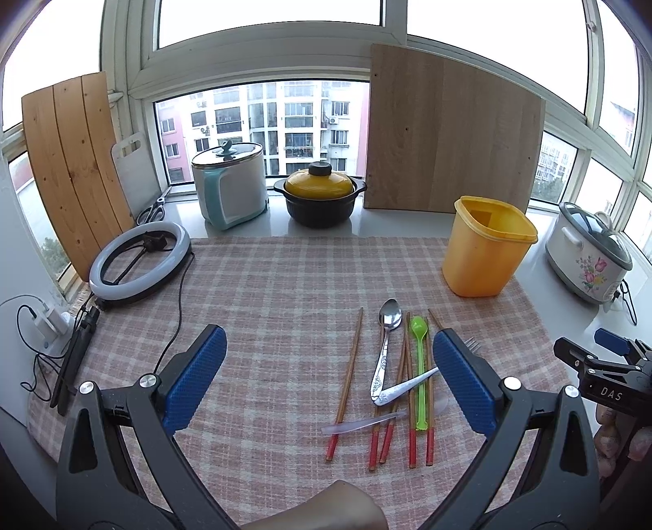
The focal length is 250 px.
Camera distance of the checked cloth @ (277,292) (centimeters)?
38.9 cm or so.
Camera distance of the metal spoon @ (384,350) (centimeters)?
30.0 cm or so.
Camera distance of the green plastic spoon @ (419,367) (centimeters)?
28.7 cm or so.
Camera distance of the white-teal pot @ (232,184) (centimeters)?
47.0 cm or so.
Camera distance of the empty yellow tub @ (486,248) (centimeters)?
30.8 cm or so.
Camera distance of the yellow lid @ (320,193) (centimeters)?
48.5 cm or so.
